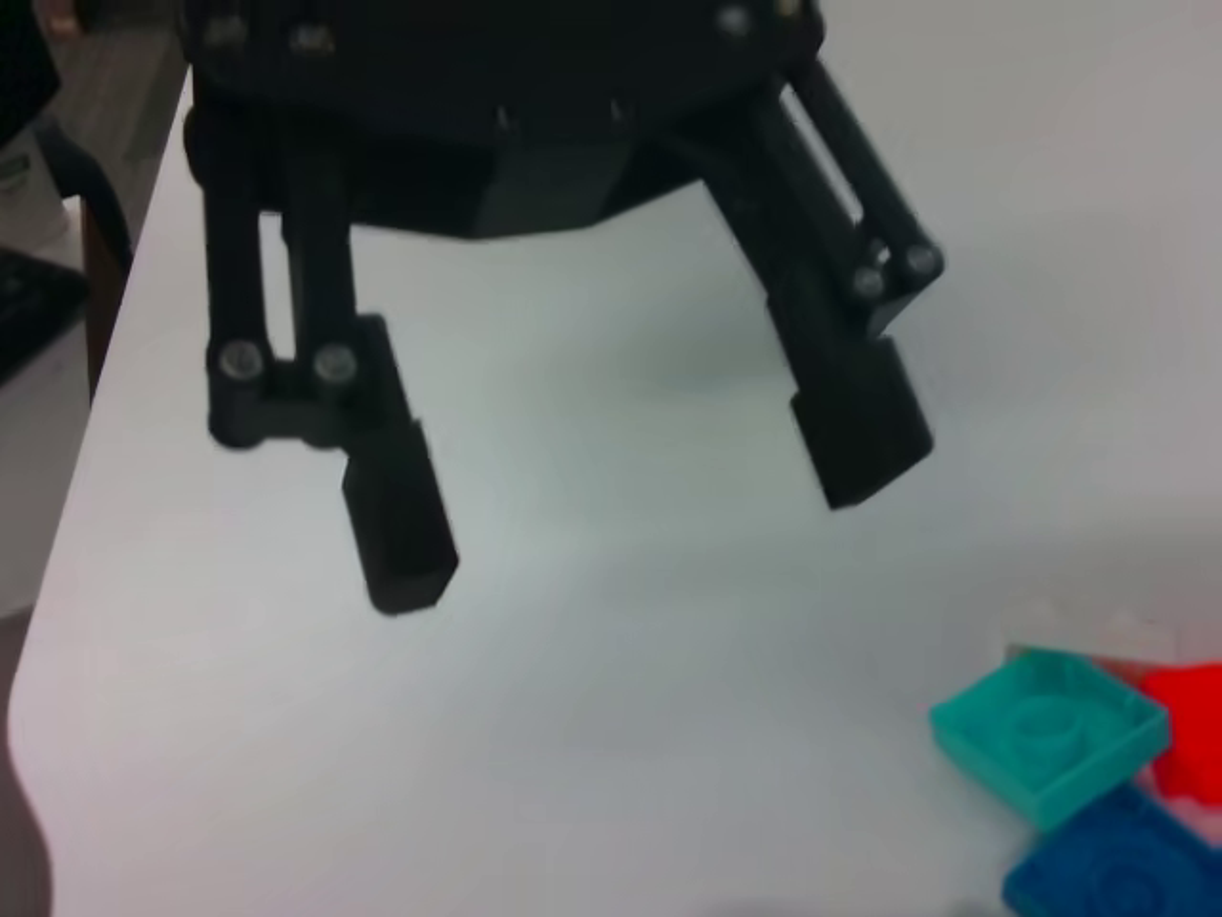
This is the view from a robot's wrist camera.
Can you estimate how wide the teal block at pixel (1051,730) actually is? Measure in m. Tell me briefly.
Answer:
Just about 0.034 m.
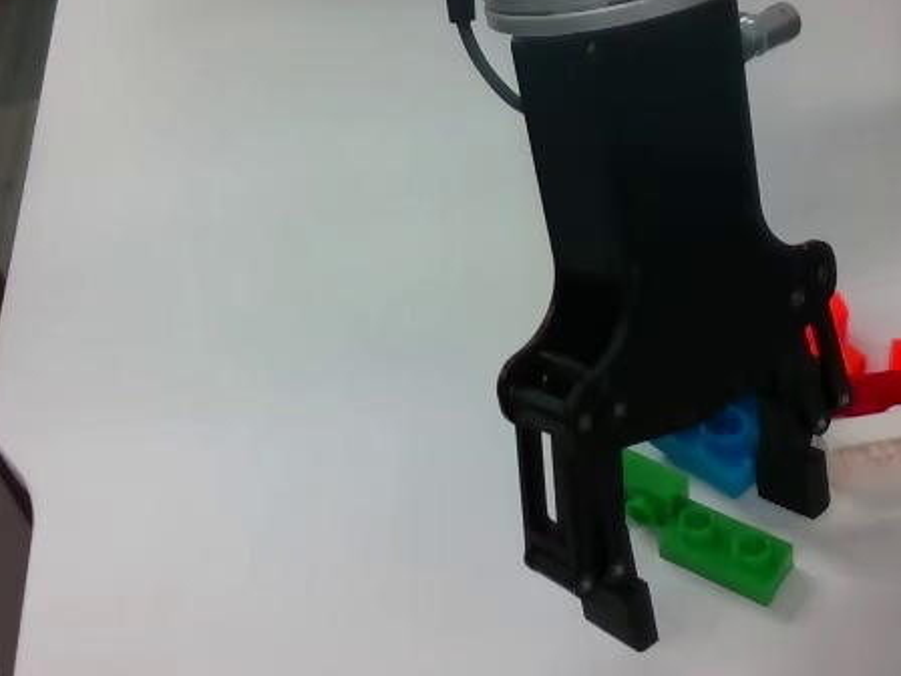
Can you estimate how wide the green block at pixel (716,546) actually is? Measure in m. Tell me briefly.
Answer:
Just about 0.017 m.
